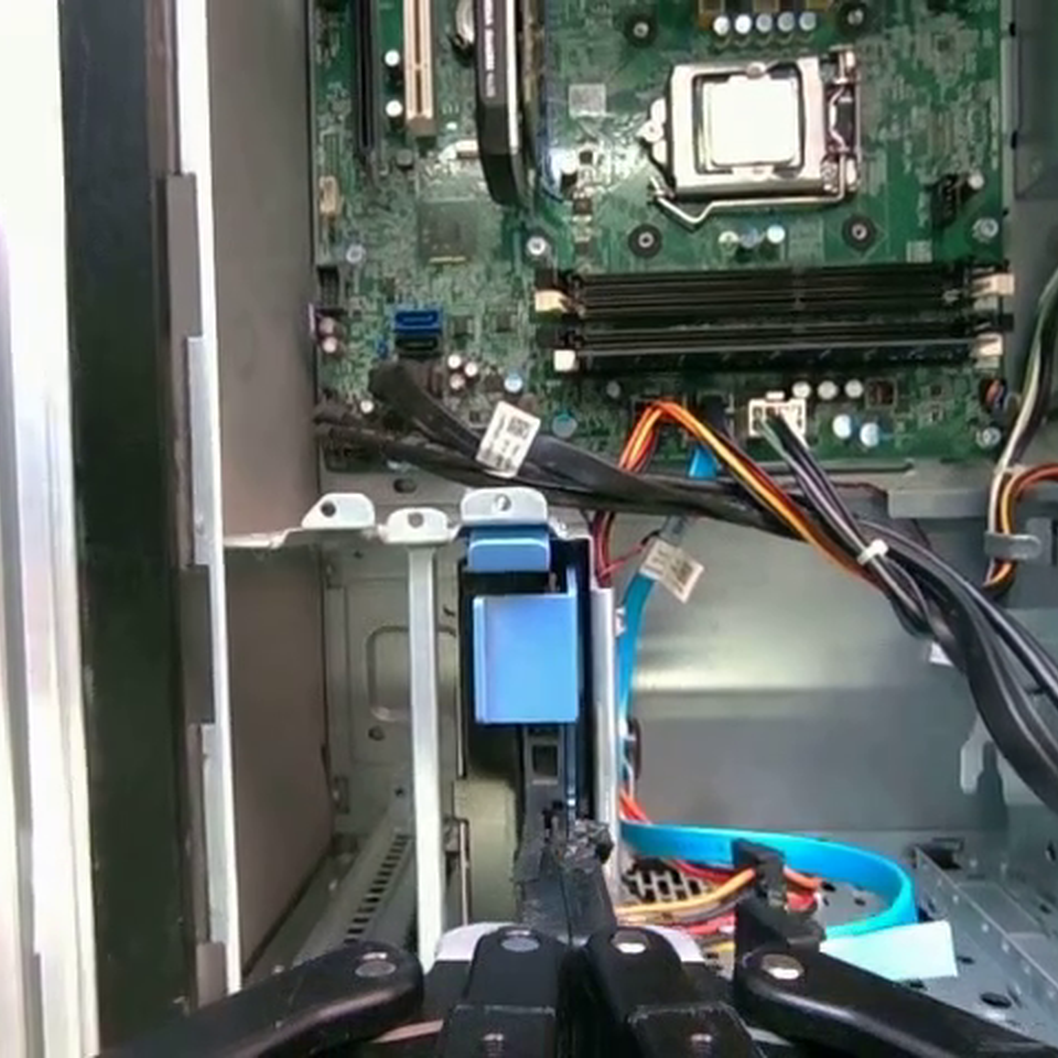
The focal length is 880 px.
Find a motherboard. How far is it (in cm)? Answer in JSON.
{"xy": [596, 208], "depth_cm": 31.1}
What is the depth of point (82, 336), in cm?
16.4
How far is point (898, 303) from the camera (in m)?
0.299
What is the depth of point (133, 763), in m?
0.166
